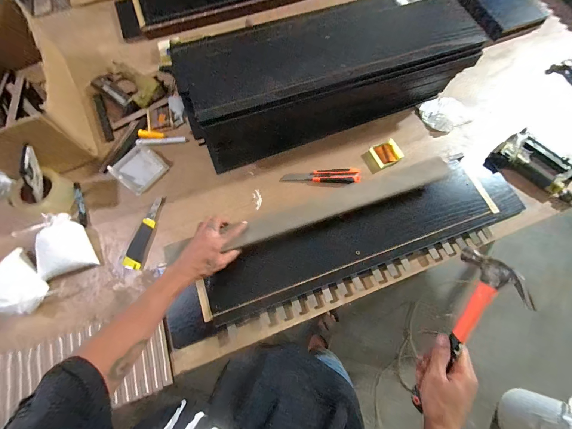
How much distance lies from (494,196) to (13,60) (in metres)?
1.423

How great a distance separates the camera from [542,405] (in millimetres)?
1106

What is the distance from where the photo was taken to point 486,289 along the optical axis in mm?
354

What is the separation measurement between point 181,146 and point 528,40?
1144mm

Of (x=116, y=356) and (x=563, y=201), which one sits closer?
(x=116, y=356)

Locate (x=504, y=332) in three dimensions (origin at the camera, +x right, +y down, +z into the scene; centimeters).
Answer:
(134.0, 72.0, 156.8)

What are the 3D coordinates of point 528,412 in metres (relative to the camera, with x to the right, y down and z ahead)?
(1.067, 0.870, 1.125)

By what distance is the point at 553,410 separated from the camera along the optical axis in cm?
105.6

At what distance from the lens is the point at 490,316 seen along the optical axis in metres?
1.650

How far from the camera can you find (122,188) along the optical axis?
26.71 inches

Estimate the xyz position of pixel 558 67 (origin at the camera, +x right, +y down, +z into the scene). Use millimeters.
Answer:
(846, -457, 794)

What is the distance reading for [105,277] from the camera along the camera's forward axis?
0.606m

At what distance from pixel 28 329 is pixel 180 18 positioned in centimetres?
97.2

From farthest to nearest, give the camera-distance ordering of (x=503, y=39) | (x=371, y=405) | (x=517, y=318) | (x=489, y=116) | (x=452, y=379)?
(x=517, y=318)
(x=371, y=405)
(x=503, y=39)
(x=489, y=116)
(x=452, y=379)

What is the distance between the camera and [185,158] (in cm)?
71.3

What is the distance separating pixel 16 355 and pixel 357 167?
88.8 cm

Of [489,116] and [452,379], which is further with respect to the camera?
[489,116]

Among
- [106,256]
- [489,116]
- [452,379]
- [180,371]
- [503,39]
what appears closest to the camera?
[452,379]

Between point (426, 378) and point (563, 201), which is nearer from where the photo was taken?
point (426, 378)

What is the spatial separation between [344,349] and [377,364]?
0.176m

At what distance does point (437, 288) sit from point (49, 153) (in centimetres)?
162.3

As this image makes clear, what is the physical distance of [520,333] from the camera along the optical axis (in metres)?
1.487

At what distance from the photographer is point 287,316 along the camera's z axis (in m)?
0.568
